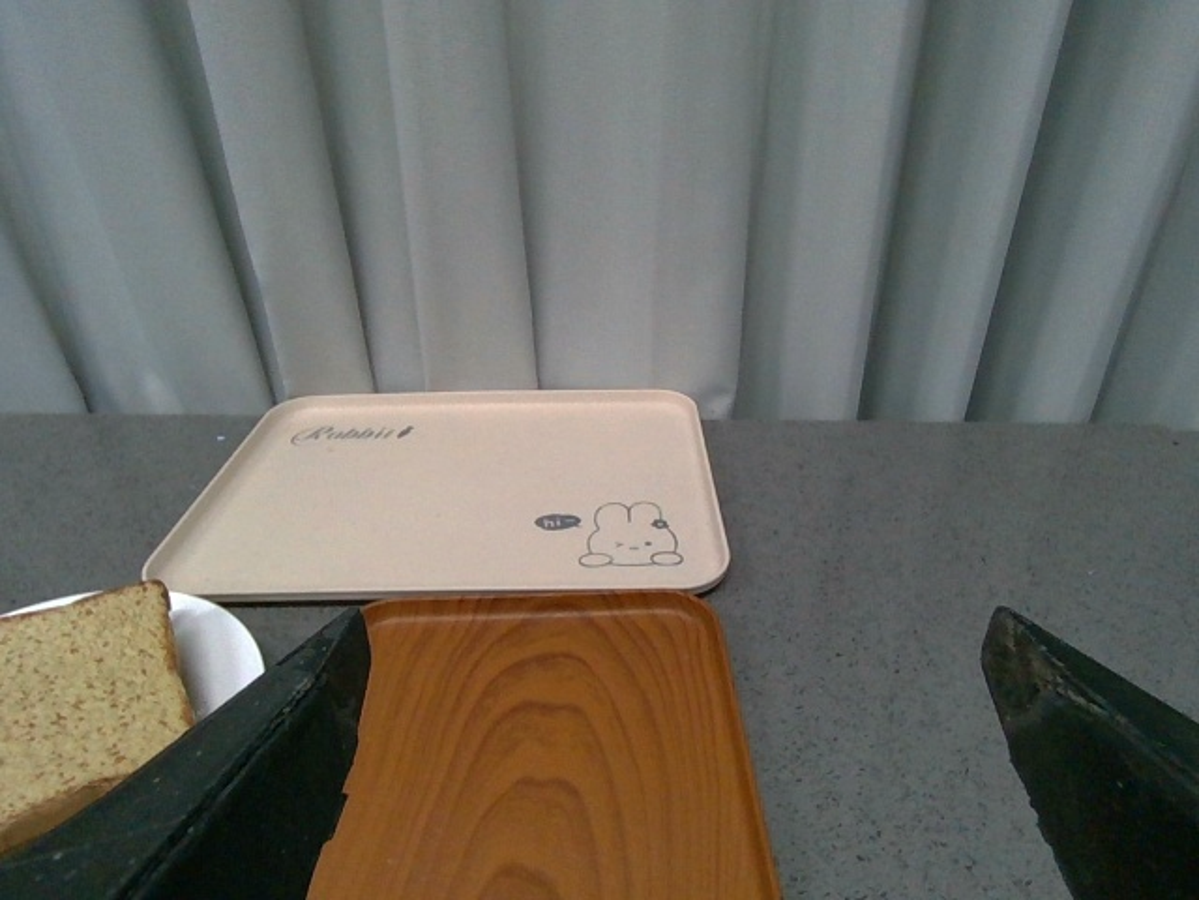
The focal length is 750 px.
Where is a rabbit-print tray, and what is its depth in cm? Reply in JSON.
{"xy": [450, 486], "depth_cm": 56.3}
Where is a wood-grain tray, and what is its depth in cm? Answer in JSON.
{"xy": [544, 749], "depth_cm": 36.5}
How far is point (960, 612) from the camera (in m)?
0.446
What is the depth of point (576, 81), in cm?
53.0
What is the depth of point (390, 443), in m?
0.616
